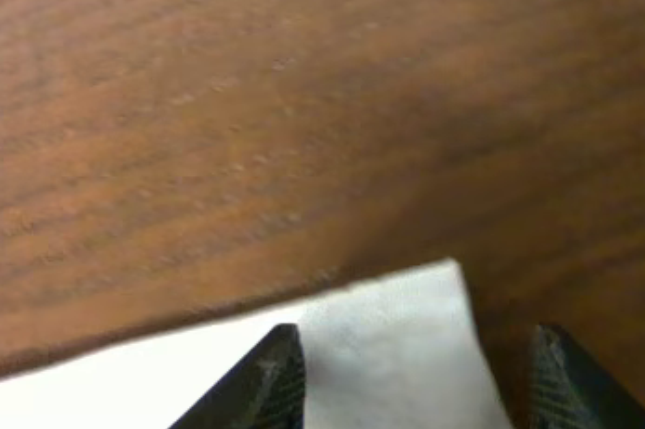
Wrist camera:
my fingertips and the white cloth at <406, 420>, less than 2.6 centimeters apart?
yes
